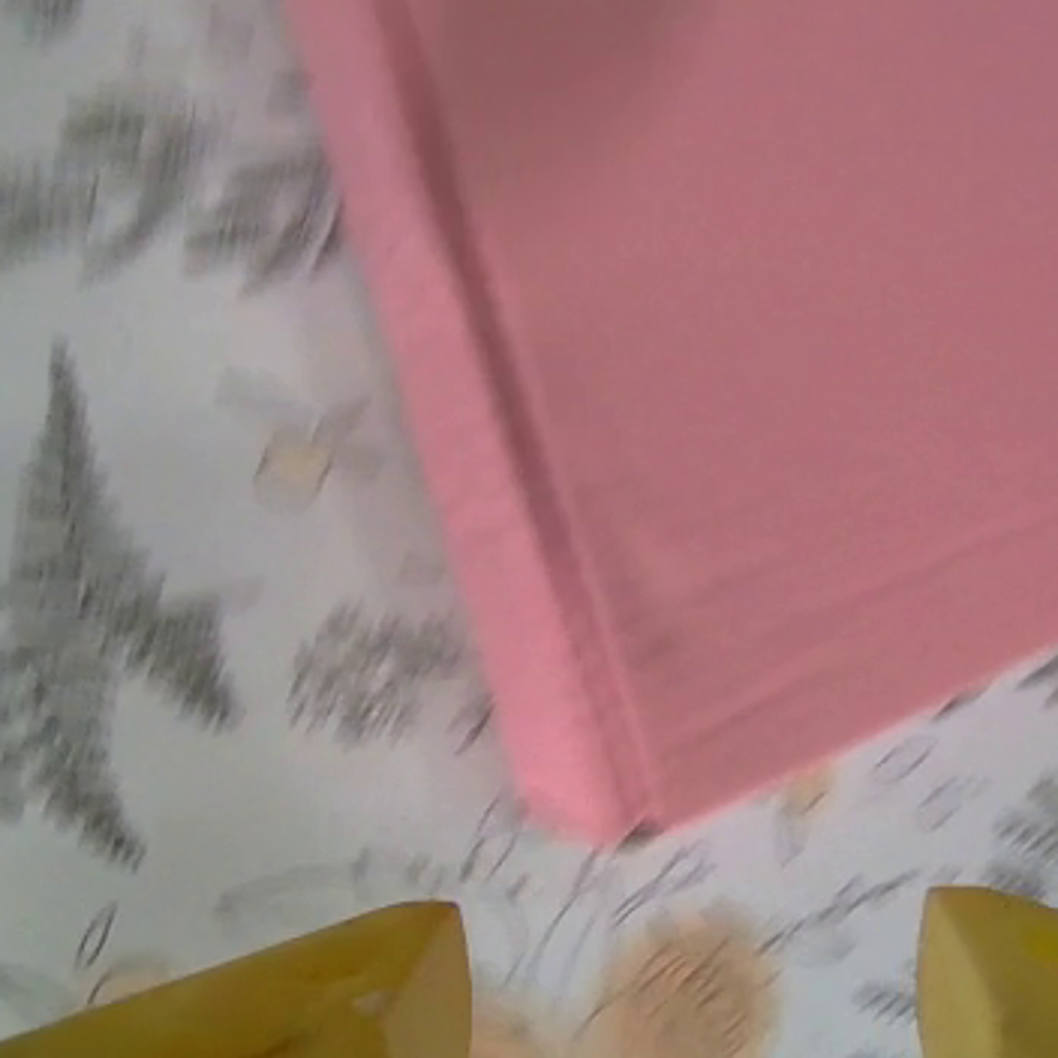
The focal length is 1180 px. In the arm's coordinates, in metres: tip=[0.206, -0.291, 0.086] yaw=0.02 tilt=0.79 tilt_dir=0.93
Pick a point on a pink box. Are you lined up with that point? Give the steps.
Pink box: at (882, 238)
Spot straight below the gripper: (409, 855)
Offset right in the image ≈ 0.054 m
Offset up in the image ≈ 0.084 m
Image right, in the arm's axes = (cos(yaw), sin(yaw)) = (cos(0.02), sin(0.02)) = (1.000, 0.020)
Image up, in the arm's axes = (-sin(yaw), cos(yaw)) = (-0.020, 1.000)
Move = offset right × image right + offset up × image up = 0.054 × (1.000, 0.020) + 0.084 × (-0.020, 1.000) = (0.052, 0.085) m
New position = tip + move = (0.206, -0.291) + (0.052, 0.085) = (0.258, -0.206) m
Distance to move = √(0.052² + 0.085²) = 0.100 m
Lined up (within 0.02 m)? 0.100 ≥ 0.02, so no
